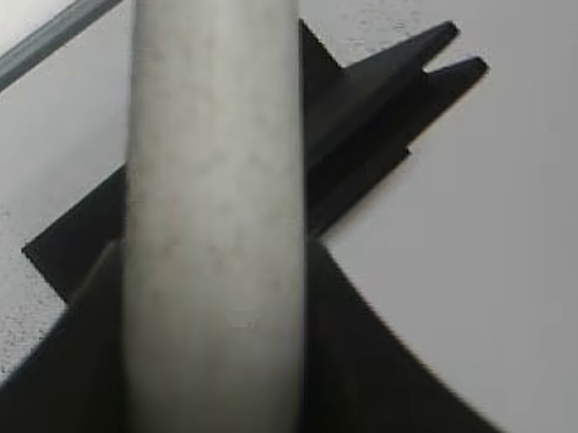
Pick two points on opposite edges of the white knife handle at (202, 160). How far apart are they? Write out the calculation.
Real span ~ 1.9 cm
Edges: (129, 160), (301, 160)
Span in the image = 301 - 129 = 172 px
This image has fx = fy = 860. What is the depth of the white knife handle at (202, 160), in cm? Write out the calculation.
Distance from the camera = focal length * real span / span in the image = 860 * 1.9 / 172 = 9.5 cm
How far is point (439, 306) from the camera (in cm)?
37.9
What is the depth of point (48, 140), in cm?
35.8
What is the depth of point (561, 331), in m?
0.387
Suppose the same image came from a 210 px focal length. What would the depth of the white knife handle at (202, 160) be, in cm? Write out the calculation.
Distance from the camera = focal length * real span / span in the image = 210 * 1.9 / 172 = 2.3 cm
